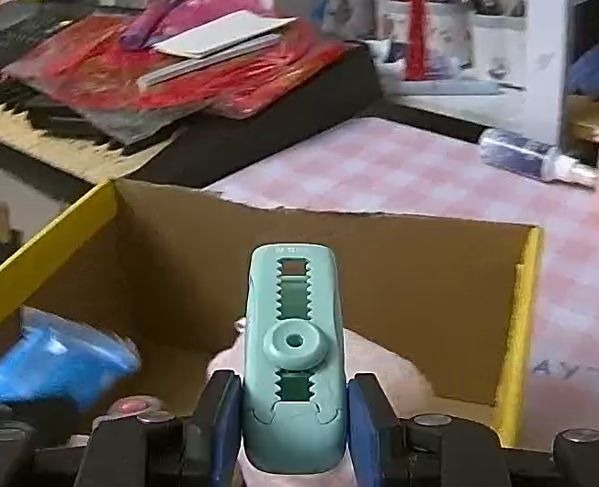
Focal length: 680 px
the surface at (568, 257) to the surface at (170, 123) dist: 0.405 meters.
extra depth of the surface at (568, 257) over the surface at (132, 307): 0.075 meters.
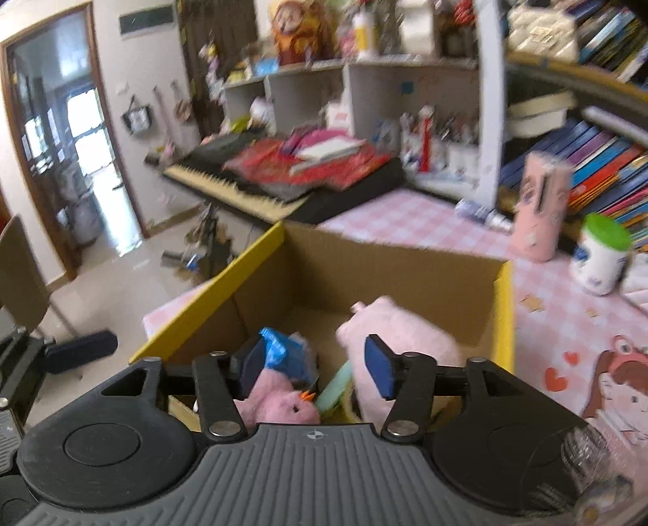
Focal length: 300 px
the surface at (67, 182) to the surface at (192, 70) dist: 1.717 meters.
extra depth of the surface at (192, 70) over the surface at (555, 138): 1.460 meters.
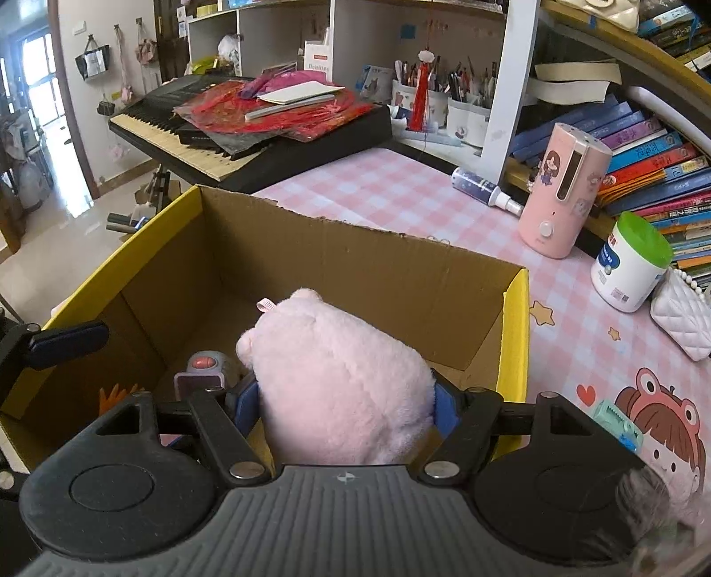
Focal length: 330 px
the surface at (483, 73) to the surface at (406, 165) dist: 0.354 meters.
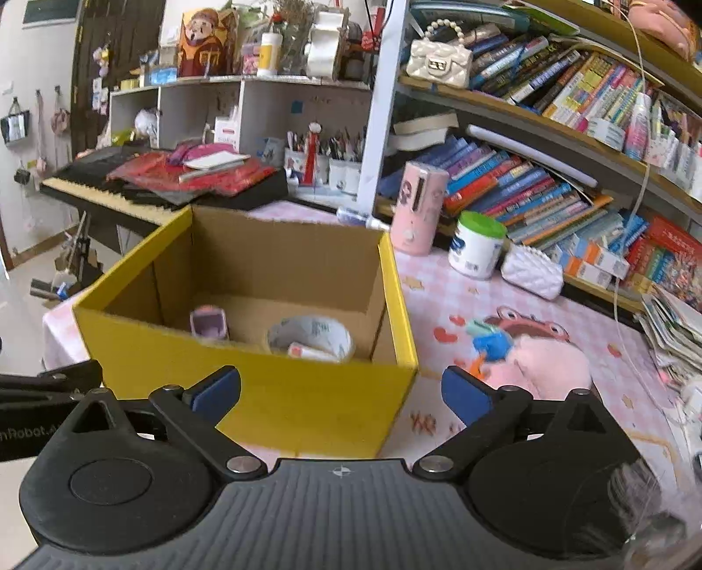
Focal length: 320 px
the surface at (250, 481) to the surface at (570, 265) dist: 0.729 meters.
